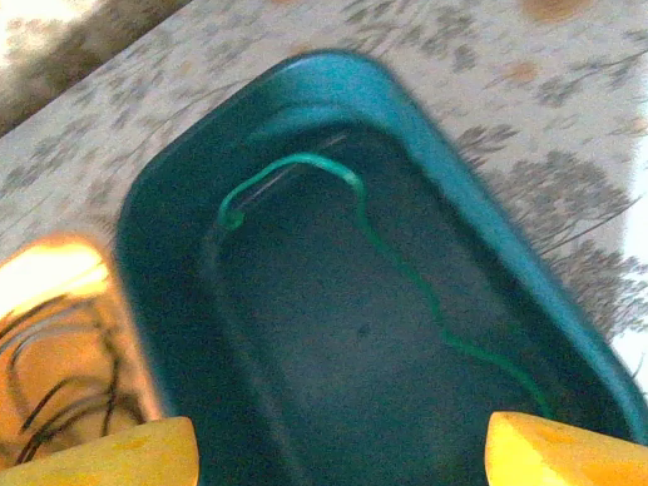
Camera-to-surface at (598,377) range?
Roughly 16.6 cm.
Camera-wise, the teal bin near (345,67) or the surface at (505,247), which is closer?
The surface at (505,247).
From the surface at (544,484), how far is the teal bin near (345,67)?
Roughly 20.3 cm.
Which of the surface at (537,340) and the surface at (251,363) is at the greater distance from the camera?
The surface at (251,363).
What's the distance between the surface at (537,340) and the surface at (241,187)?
Roughly 17.6 cm.
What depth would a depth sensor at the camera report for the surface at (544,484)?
Roughly 6.8 cm.
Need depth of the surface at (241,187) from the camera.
Roughly 28.4 cm.
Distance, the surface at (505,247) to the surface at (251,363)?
Roughly 15.0 cm.
